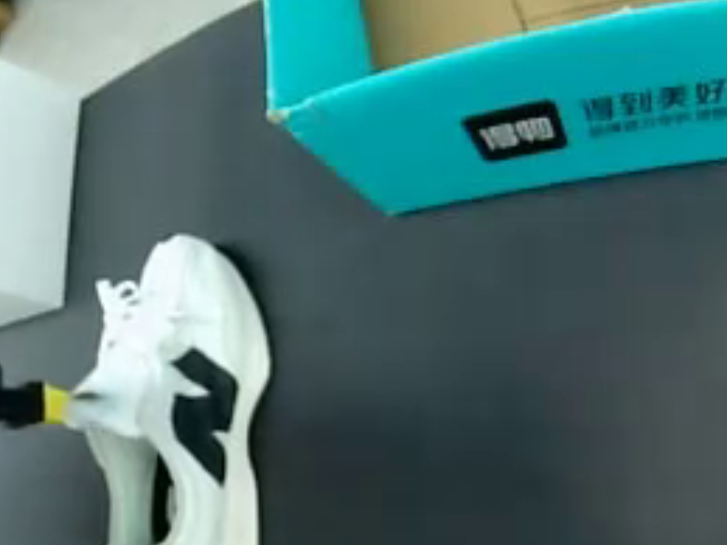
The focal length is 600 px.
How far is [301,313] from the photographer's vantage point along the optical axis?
1.554 feet

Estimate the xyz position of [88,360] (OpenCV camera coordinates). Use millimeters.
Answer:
(-289, 91, 574)

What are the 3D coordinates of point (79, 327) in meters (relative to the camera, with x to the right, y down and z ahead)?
(-0.310, 0.057, 0.598)

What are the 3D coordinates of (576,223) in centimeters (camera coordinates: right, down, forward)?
(15.0, -3.7, 39.6)

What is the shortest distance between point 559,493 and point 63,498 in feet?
1.628

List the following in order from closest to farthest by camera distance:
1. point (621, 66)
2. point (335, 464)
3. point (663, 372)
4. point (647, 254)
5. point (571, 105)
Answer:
1. point (621, 66)
2. point (571, 105)
3. point (663, 372)
4. point (647, 254)
5. point (335, 464)

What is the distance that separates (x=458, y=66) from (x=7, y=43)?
3.364 metres

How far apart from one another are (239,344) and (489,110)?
0.260m

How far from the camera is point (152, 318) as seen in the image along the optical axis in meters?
0.432

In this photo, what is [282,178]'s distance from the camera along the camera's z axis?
52.0cm

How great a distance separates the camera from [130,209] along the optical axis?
1.997ft

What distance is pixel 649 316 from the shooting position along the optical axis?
357 millimetres

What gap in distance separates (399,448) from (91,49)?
2402 mm

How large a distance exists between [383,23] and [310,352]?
294 mm

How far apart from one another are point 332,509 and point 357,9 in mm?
418

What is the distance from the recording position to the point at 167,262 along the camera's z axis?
0.475m

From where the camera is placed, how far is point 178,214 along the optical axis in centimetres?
57.1

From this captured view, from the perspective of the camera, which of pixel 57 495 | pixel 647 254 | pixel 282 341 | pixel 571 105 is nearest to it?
pixel 571 105

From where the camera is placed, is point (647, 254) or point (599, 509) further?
point (647, 254)

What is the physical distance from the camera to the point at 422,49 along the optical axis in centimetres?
47.9

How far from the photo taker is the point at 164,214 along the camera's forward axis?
0.579 metres

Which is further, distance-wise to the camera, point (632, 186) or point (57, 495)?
point (57, 495)
